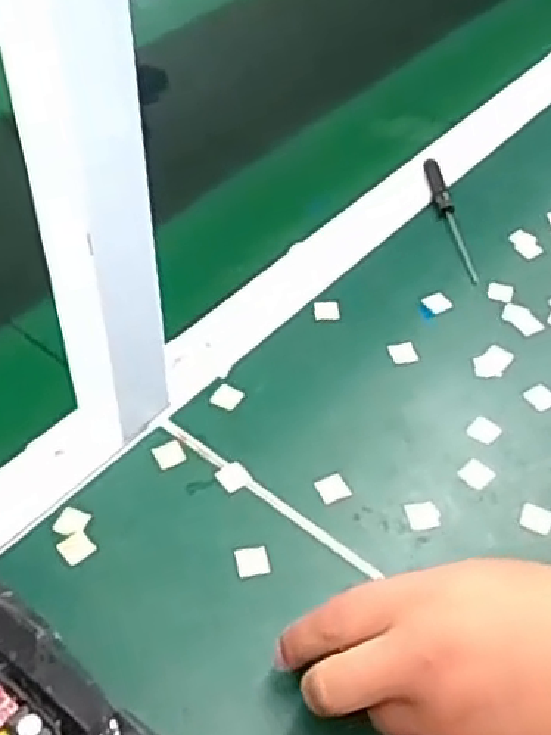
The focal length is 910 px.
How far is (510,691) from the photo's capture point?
1.241ft

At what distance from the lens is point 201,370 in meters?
0.574

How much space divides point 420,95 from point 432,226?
0.201 metres

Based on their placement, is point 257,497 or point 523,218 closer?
point 257,497

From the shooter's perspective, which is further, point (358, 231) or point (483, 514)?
point (358, 231)

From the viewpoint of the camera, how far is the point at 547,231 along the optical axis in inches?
26.82

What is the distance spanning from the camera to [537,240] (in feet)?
2.210

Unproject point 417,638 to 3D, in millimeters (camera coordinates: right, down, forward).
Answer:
(59, 113, 383)

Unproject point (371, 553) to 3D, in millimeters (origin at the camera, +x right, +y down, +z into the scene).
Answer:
(52, 100, 494)

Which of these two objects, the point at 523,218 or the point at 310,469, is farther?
the point at 523,218

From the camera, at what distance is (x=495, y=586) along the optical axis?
388mm

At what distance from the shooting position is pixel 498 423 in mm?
555

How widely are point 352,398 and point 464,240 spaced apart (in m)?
0.177

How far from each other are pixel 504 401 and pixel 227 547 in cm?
19.9

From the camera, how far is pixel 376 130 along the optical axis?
2.661 feet

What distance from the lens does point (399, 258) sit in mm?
657

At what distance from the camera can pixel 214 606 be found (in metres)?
0.471

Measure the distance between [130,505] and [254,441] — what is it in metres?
0.082

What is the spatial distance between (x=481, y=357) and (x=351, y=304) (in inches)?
3.74

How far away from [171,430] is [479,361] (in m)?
0.203

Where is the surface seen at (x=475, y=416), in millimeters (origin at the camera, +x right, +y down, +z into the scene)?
(123, 30, 560)
